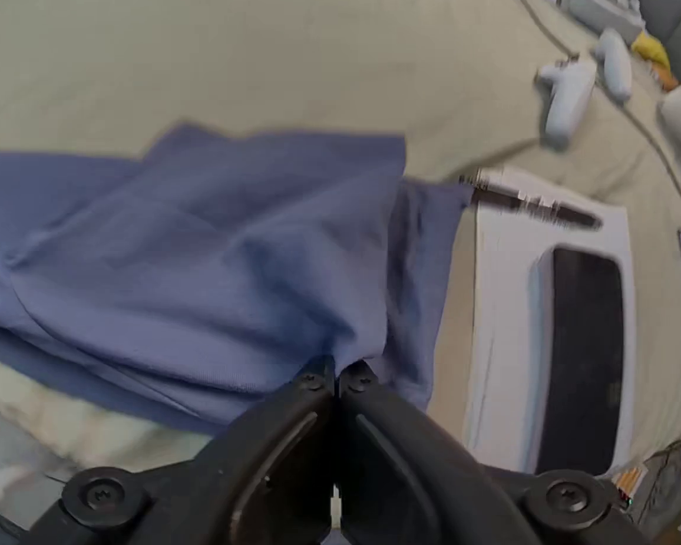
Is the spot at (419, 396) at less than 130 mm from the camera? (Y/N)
N
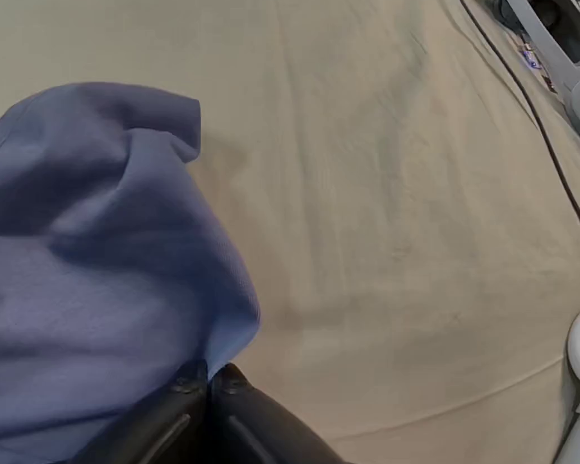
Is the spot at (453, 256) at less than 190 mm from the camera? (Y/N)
Y
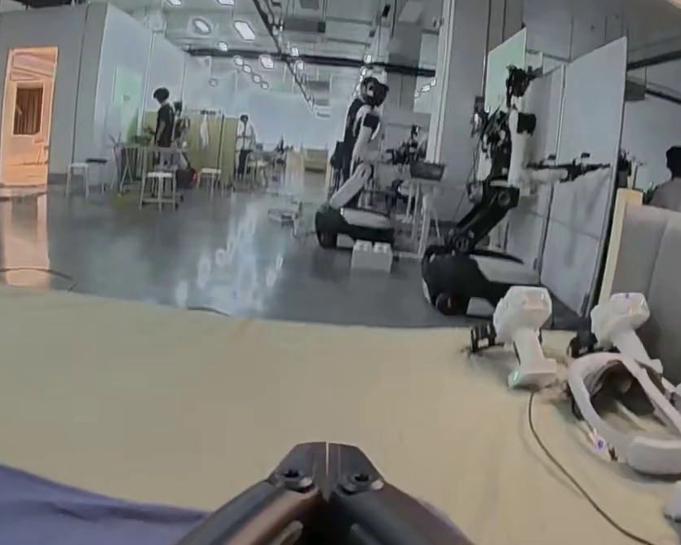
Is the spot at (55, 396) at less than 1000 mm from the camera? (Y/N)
Y
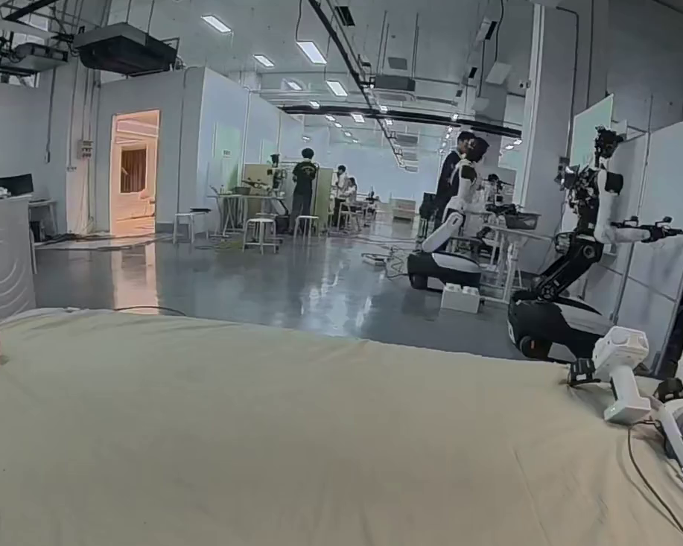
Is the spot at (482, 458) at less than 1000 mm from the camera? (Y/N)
Y
